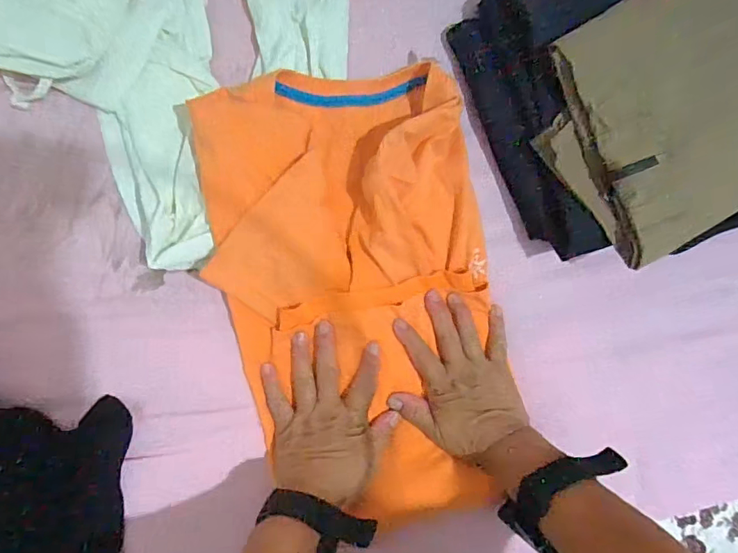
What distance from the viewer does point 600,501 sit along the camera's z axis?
35.6 cm

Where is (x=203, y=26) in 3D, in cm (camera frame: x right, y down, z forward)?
(-14.4, -21.7, 42.7)

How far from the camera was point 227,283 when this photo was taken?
417mm

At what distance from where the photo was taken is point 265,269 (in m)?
0.415

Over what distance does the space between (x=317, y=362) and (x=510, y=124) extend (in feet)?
0.917

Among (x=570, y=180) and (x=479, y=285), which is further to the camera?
(x=479, y=285)

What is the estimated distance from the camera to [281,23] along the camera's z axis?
431mm

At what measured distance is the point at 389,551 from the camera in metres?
0.444

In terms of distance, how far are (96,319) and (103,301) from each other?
1.6 cm

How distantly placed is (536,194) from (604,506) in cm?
26.0

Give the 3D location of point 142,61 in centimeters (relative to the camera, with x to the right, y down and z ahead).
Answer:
(-18.8, -17.9, 40.8)

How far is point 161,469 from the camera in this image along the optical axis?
16.70 inches

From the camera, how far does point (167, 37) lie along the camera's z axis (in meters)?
0.416

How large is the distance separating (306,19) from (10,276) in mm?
334

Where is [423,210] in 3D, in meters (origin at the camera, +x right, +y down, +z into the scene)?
(0.049, -0.059, 0.439)

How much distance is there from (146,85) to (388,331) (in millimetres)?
296

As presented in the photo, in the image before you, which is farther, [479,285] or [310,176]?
[479,285]

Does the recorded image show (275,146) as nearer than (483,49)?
Yes

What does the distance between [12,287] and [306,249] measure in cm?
24.5

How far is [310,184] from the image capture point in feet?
1.388

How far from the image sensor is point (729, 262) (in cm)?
48.7
